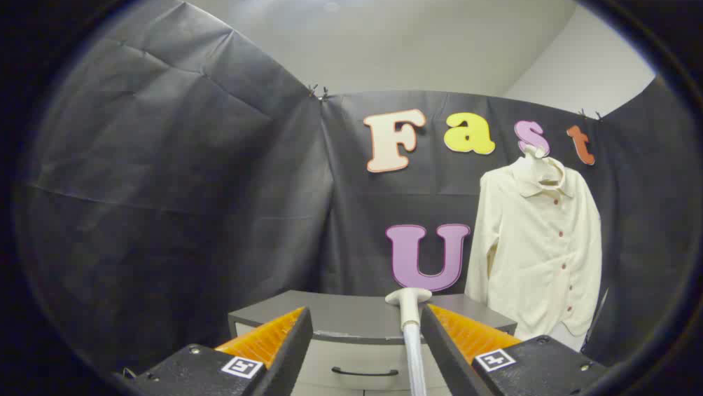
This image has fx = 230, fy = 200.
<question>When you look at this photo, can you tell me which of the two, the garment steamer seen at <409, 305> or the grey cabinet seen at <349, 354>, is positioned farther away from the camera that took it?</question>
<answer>the garment steamer</answer>
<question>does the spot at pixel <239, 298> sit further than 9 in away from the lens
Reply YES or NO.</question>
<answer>YES</answer>
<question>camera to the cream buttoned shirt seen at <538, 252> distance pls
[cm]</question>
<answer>about 40 cm</answer>
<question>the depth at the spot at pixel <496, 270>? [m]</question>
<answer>about 0.42 m</answer>
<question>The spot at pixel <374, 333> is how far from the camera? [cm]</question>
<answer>about 30 cm</answer>
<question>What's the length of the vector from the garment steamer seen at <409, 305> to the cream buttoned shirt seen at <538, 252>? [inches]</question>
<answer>about 14 in</answer>
